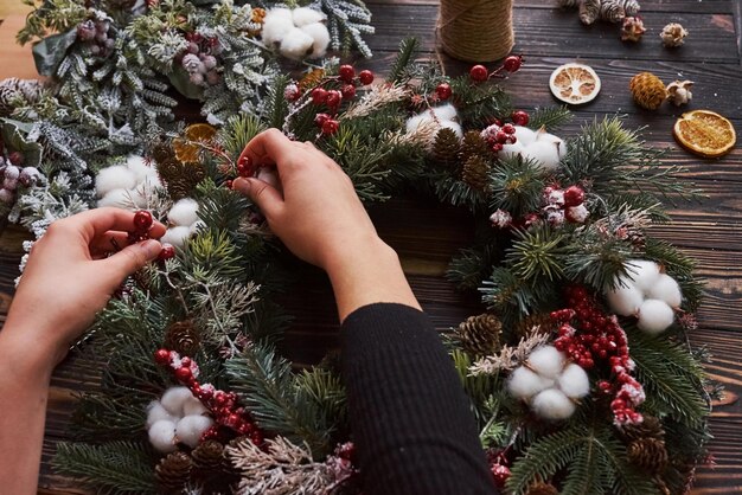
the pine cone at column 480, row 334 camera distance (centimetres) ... 91.2
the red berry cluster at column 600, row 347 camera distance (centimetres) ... 90.3
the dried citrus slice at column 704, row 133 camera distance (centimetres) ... 111.5
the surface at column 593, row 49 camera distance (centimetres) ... 119.8
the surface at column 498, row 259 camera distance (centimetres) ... 100.9
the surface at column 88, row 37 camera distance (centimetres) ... 111.7
